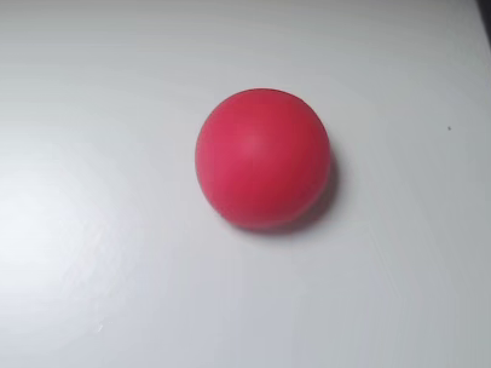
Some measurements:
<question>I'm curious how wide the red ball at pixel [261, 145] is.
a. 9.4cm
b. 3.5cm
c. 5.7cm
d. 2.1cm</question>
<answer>c</answer>
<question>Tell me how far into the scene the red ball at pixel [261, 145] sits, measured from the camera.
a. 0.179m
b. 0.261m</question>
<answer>b</answer>
